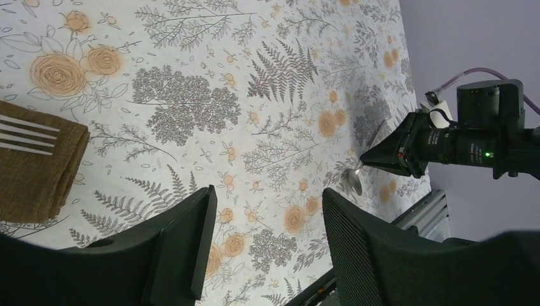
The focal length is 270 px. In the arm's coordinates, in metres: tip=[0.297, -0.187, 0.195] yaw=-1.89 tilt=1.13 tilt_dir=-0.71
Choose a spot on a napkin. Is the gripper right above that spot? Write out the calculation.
Napkin: pixel (36, 174)
Where the gripper would land: (161, 189)
Offset right in the image: about -0.103 m
Offset up in the image: about 0.011 m
Image right, in the arm's axes = (cos(yaw), sin(yaw)) = (cos(-1.89), sin(-1.89)) = (-0.314, -0.949)
Image up, in the arm's axes = (-sin(yaw), cos(yaw)) = (0.949, -0.314)
Move = offset right * image right + offset up * image up = -0.103 * (-0.314, -0.949) + 0.011 * (0.949, -0.314) = (0.043, 0.094) m
New position = tip + move = (0.297, -0.187) + (0.043, 0.094) = (0.340, -0.093) m
Distance to move = sqrt(0.043^2 + 0.094^2) = 0.103 m
Lined up (within 0.02 m)? 0.103 >= 0.02, so no
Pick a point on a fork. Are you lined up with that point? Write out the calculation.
Fork: pixel (6, 127)
Where the gripper would land: (161, 189)
Offset right in the image: about -0.123 m
Offset up in the image: about 0.046 m
Image right, in the arm's axes = (cos(yaw), sin(yaw)) = (cos(-1.89), sin(-1.89)) = (-0.314, -0.949)
Image up, in the arm's axes = (-sin(yaw), cos(yaw)) = (0.949, -0.314)
Move = offset right * image right + offset up * image up = -0.123 * (-0.314, -0.949) + 0.046 * (0.949, -0.314) = (0.082, 0.102) m
New position = tip + move = (0.297, -0.187) + (0.082, 0.102) = (0.379, -0.085) m
Distance to move = sqrt(0.082^2 + 0.102^2) = 0.131 m
Lined up (within 0.02 m)? 0.131 >= 0.02, so no
